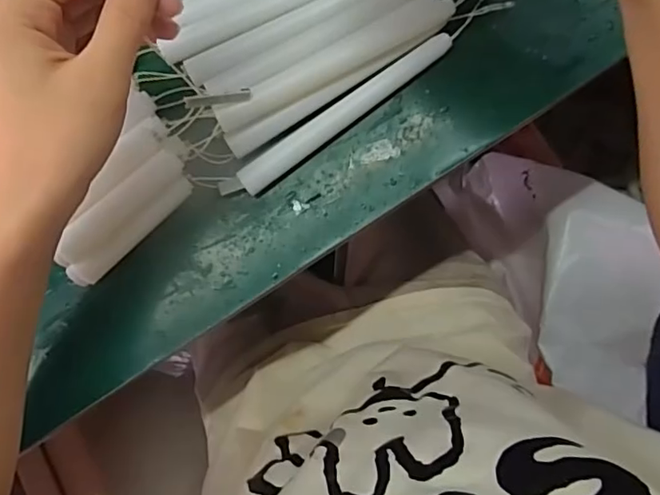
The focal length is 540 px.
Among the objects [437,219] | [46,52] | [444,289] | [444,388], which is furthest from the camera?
[437,219]

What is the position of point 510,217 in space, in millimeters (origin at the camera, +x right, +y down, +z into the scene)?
(304, -50, 914)

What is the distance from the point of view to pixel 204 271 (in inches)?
13.25

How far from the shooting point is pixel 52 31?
0.721 feet

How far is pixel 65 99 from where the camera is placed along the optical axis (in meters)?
0.214

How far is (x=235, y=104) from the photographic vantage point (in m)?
0.308

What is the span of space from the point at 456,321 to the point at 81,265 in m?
0.359

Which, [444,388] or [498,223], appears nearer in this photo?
[444,388]

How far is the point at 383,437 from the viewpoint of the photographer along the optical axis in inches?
13.03

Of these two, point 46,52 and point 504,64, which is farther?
point 504,64

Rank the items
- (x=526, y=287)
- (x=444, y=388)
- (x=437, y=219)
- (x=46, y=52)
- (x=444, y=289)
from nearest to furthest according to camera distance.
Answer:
(x=46, y=52) → (x=444, y=388) → (x=444, y=289) → (x=437, y=219) → (x=526, y=287)

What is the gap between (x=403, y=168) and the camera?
32.7 centimetres

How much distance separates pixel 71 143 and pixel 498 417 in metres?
0.262

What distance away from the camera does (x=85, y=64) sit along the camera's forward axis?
8.51 inches

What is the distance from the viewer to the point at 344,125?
0.328 m

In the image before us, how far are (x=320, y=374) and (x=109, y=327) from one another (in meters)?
0.214

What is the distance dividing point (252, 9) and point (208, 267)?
16.1cm

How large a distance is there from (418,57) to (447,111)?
0.037m

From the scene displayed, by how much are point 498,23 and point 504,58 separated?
0.86 inches

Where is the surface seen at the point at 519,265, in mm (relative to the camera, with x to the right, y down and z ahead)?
(309, 29, 884)

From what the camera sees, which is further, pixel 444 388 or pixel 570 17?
pixel 444 388

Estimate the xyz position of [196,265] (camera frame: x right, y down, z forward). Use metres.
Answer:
(-0.083, 0.011, 0.337)

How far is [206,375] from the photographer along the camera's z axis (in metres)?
0.614
